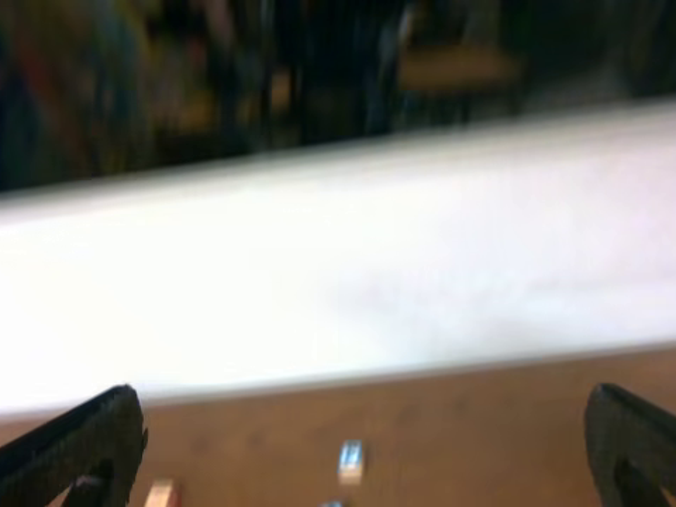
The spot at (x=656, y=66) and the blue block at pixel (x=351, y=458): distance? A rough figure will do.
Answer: It's about 66 centimeters.
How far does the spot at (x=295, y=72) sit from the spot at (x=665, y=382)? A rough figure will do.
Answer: Somewhere around 70 centimeters.
